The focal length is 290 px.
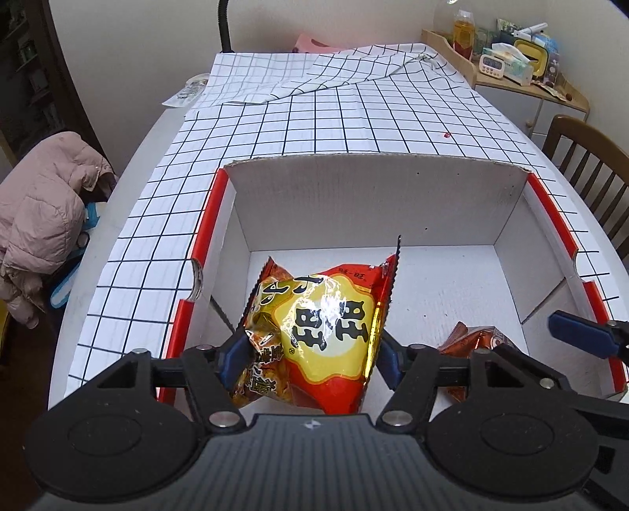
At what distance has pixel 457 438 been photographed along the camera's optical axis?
0.048 m

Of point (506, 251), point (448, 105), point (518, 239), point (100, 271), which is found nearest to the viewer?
point (518, 239)

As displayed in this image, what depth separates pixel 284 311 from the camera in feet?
0.432

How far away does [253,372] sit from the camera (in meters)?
0.126

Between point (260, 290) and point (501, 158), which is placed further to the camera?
point (501, 158)

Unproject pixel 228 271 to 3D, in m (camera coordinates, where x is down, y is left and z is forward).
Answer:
(0.007, 0.065, 0.226)

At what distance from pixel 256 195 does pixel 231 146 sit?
0.807 feet

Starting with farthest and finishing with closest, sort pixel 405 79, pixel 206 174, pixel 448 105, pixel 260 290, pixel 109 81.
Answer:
1. pixel 109 81
2. pixel 405 79
3. pixel 448 105
4. pixel 206 174
5. pixel 260 290

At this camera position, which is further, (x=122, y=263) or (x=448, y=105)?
(x=448, y=105)

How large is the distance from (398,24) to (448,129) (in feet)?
1.968

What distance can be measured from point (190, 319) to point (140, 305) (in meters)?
0.164

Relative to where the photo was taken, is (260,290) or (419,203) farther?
(419,203)

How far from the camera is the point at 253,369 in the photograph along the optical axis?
0.126 metres

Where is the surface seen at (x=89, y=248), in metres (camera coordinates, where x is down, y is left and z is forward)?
(-0.018, 0.311, 0.325)

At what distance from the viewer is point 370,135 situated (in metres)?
0.430

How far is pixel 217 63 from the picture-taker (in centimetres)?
61.4

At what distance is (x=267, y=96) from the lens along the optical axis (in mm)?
525

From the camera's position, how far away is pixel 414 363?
0.088m

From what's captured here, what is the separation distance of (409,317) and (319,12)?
929mm

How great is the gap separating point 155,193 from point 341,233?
0.928ft

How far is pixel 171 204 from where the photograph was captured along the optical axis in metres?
0.358

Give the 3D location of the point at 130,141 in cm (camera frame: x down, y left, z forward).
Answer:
(-47.1, 71.0, 92.3)

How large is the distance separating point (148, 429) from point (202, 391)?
0.022 m
